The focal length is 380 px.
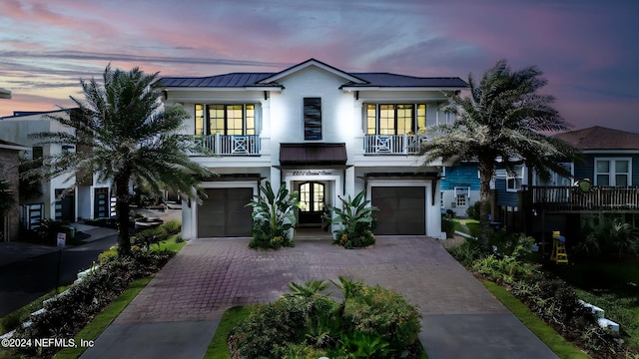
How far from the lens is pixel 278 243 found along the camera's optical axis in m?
15.6

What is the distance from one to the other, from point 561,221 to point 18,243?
97.1 feet

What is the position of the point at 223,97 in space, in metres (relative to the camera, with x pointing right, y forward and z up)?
(-4.50, 17.52, 3.84)

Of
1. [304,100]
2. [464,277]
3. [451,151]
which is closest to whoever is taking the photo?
[464,277]

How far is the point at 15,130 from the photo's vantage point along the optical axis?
24.5 m

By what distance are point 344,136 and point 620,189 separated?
561 inches

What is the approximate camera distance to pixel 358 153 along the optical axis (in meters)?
17.5

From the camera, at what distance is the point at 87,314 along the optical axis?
9547 mm

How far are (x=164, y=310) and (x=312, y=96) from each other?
11180 mm

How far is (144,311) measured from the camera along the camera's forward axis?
9906mm

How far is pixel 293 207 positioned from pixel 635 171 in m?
18.7

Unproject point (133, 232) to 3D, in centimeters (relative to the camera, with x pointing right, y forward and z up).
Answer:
(-1169, 2356, -335)

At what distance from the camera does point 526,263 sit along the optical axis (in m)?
12.5

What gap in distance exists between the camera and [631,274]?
15.5 m

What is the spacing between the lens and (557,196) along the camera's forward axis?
63.3 feet

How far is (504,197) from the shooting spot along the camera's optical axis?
2409 cm

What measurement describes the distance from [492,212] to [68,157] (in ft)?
76.4

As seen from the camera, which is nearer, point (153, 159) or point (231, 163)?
point (153, 159)

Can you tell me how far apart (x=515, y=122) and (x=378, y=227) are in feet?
25.0

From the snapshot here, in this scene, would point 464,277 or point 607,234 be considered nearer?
point 464,277

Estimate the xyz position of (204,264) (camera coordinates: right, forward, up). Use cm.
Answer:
(-416, 1353, -308)

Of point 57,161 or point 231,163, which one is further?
point 231,163

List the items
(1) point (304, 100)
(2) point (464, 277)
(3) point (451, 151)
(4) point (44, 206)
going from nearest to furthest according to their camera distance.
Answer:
(2) point (464, 277) → (3) point (451, 151) → (1) point (304, 100) → (4) point (44, 206)
